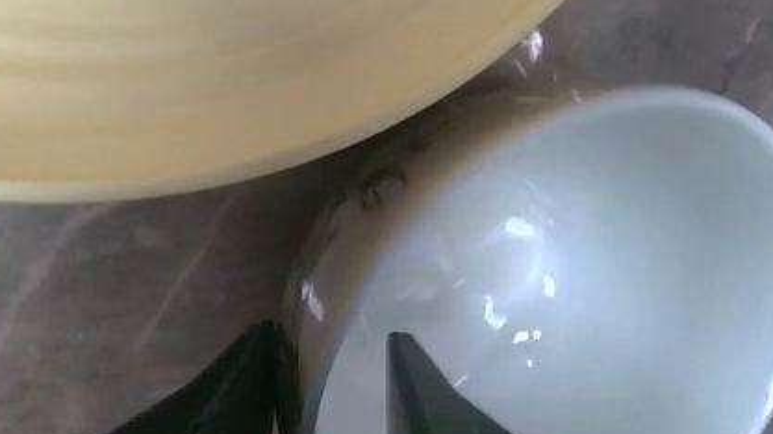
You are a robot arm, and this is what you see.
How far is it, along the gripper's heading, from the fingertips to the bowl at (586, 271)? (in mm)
29 mm from the fingertips.
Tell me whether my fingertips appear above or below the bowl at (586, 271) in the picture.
The fingertips appear below the bowl at (586, 271) in the picture.
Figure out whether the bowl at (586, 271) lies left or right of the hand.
Should be right.
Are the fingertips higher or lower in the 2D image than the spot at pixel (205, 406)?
In the 2D image, the fingertips appear higher than the spot at pixel (205, 406).
